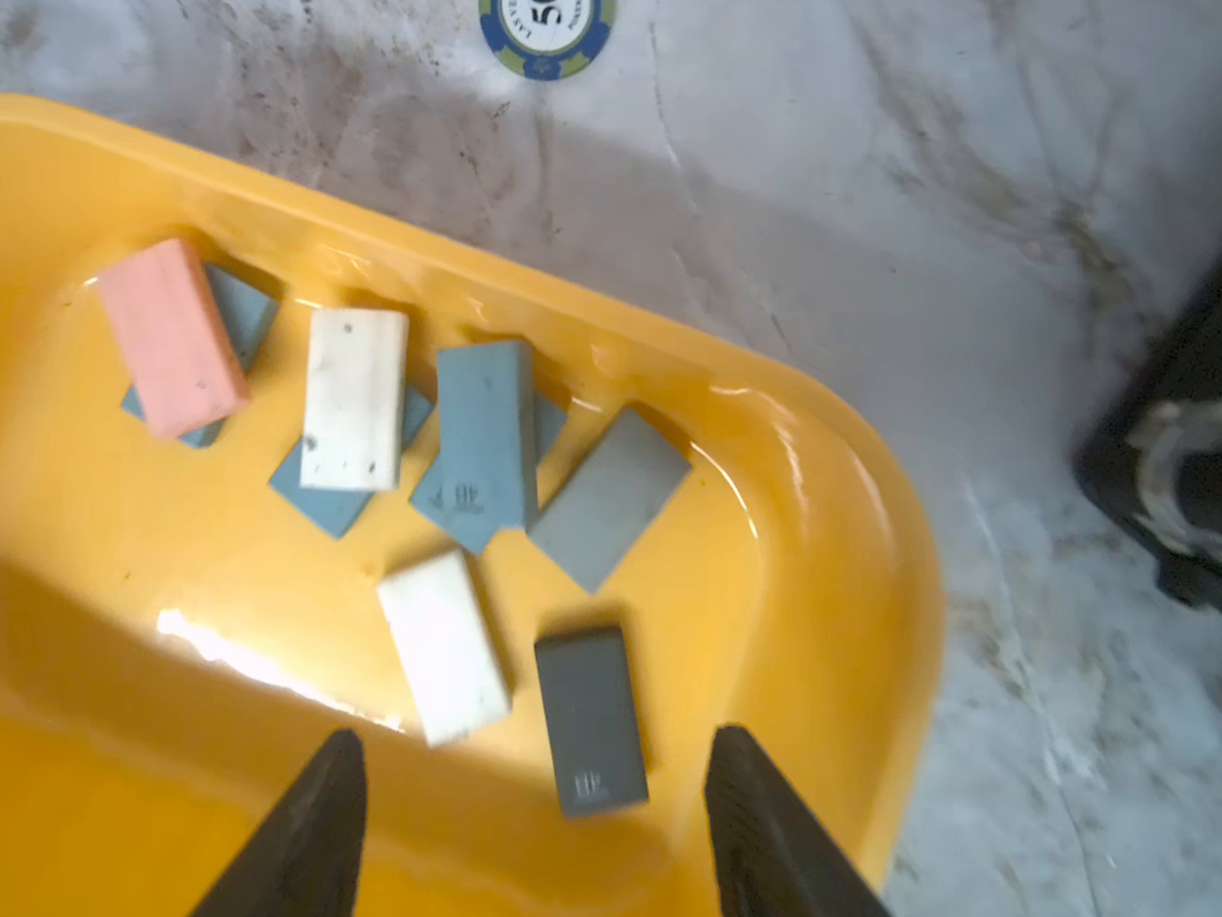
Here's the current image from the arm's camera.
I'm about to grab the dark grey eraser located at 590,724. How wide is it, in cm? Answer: approximately 2.5 cm
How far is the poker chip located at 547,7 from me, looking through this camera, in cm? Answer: approximately 19.2 cm
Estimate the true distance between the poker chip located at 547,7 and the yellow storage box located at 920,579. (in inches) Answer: approximately 6.7 in
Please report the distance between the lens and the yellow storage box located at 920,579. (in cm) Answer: approximately 12.6 cm
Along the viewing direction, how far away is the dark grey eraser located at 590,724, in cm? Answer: approximately 17.9 cm
